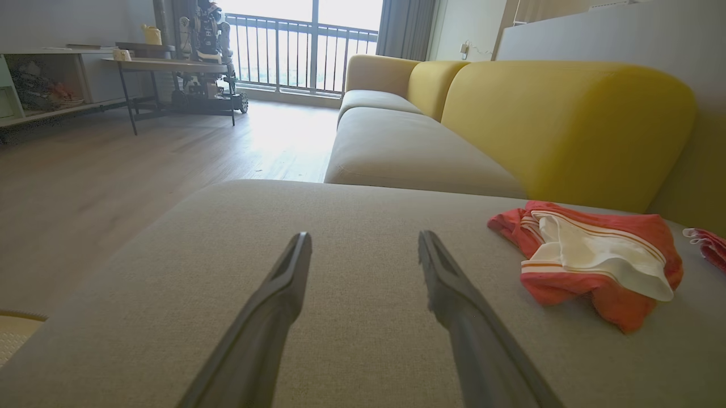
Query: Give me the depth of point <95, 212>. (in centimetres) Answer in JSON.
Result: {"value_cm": 101.4}
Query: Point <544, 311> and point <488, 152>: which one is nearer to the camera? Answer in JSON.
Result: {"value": "point <544, 311>"}
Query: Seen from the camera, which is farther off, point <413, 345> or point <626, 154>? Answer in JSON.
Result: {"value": "point <626, 154>"}
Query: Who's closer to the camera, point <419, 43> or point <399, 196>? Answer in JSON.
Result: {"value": "point <399, 196>"}
